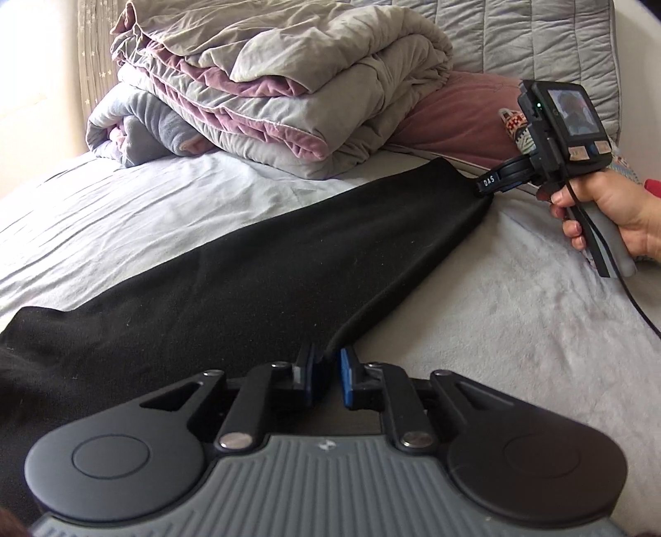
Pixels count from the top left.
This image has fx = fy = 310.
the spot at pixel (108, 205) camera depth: 14.9 inches
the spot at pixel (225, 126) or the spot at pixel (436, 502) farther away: the spot at pixel (225, 126)
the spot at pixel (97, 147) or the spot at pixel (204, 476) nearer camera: the spot at pixel (204, 476)
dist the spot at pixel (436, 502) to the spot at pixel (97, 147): 45.5 inches
